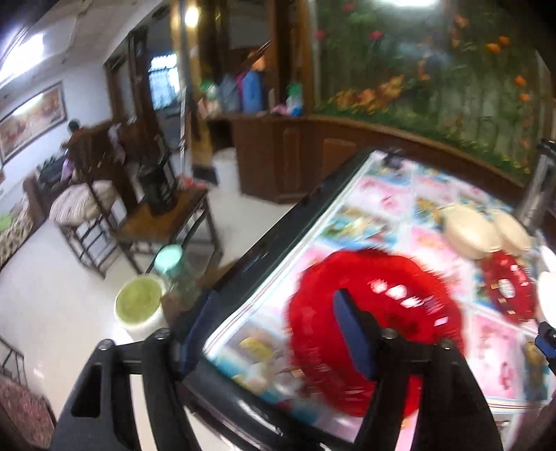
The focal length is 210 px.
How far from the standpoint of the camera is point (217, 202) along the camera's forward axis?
1844 millimetres

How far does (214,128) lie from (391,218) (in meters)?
1.91

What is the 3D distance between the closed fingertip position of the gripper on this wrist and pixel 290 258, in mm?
174

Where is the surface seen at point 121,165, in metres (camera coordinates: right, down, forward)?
(-0.753, -0.339, 0.810)

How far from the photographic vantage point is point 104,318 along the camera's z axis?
93.3cm

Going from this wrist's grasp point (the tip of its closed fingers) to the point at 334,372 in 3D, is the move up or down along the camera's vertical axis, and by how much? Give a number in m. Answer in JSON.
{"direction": "down", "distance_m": 0.094}

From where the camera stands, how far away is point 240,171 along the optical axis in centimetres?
176.0

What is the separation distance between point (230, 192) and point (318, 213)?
1.70 metres

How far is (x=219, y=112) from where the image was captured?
61.39 inches

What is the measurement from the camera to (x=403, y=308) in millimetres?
219

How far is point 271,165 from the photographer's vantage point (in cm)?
155.1

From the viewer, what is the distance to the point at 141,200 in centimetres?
98.2

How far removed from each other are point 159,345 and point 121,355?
0.072 ft

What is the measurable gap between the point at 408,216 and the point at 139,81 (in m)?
3.80

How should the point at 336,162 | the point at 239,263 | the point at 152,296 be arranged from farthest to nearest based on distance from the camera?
the point at 336,162
the point at 152,296
the point at 239,263

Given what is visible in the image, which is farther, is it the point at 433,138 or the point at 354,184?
the point at 433,138

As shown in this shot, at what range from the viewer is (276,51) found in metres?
1.10

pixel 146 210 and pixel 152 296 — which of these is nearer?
pixel 152 296

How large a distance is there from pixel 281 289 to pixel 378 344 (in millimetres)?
200

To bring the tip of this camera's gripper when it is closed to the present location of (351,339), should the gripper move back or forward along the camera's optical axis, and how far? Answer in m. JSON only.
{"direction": "back", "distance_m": 0.047}

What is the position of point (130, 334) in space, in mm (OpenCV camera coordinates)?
(-524, 363, 579)

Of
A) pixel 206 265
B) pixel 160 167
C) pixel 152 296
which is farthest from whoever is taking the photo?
pixel 206 265

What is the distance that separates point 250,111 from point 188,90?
2.603 ft

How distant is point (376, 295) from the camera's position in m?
0.24

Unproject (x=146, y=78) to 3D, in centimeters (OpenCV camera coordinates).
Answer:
(-206.5, -250.2, 225.6)

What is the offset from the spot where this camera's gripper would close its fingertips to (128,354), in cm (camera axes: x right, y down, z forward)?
(-6.0, 1.4, -6.9)

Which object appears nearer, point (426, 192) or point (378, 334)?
point (378, 334)
